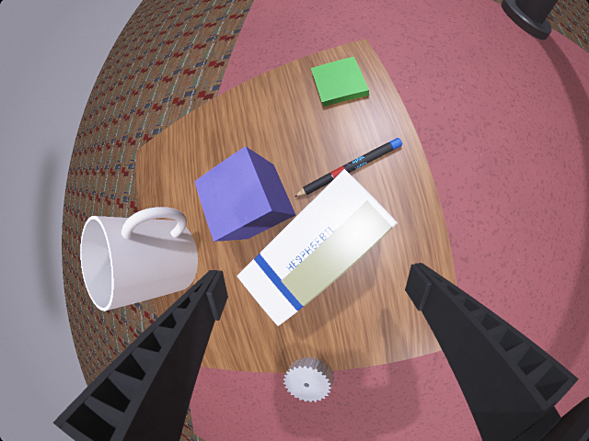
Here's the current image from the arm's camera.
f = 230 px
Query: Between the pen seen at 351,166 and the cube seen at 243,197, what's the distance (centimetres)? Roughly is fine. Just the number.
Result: 9
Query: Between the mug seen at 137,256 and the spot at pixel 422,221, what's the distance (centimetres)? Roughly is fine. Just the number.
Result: 25
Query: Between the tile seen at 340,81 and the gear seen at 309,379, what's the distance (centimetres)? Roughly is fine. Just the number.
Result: 29
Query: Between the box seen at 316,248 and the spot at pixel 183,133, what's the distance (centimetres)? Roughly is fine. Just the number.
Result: 25
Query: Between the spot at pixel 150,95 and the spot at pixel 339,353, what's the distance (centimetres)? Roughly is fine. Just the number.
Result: 247
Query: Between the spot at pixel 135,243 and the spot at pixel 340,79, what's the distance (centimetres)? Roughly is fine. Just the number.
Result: 25
